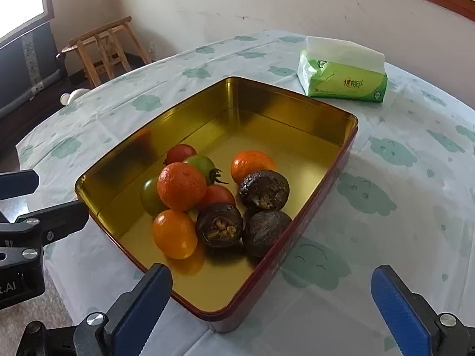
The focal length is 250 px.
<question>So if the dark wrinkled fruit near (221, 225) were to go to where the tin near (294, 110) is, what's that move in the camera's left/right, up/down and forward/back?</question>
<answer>6.2 cm right; 12.1 cm up; 11.1 cm forward</answer>
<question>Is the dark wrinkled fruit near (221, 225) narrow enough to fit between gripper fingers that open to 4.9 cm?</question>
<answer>yes</answer>
